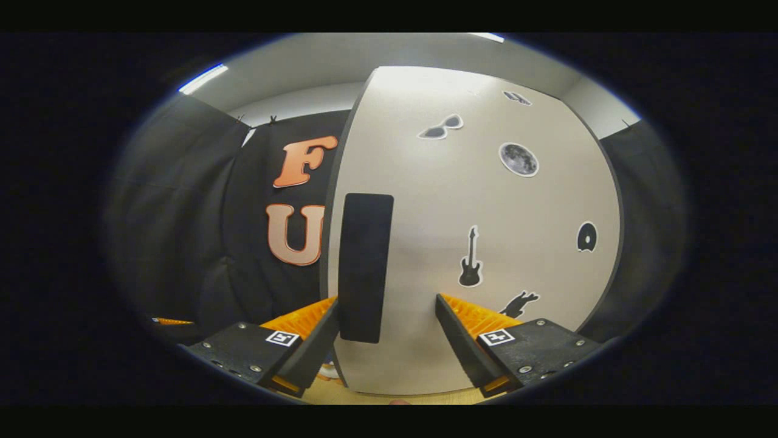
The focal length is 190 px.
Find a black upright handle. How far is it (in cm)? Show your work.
Pixel: (364, 267)
Endpoints: (339, 264), (386, 269)
Apparent size = sqrt((386 - 339)**2 + (269 - 264)**2) = 47 px
True size ~ 3.3 cm
Distance = focal length * true size / apparent size = 190 * 3.3 / 47 = 13.3 cm
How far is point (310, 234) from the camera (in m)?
0.554
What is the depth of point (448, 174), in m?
0.155
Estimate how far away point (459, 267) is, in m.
0.152
